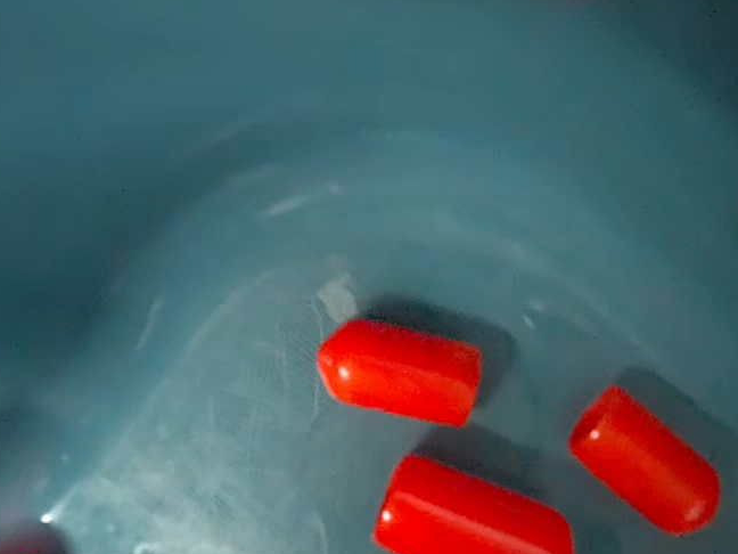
(1) Could you check if the surface at x=412, y=273 is closer to the camera than 6.6 centimeters?
Solution: No
(2) Estimate how far from the lens the surface at x=484, y=288 is.
Solution: Approximately 9.5 centimeters
(3) Give the 3D distance separating the surface at x=188, y=442 and the surface at x=603, y=398.
Solution: Approximately 5.2 centimeters
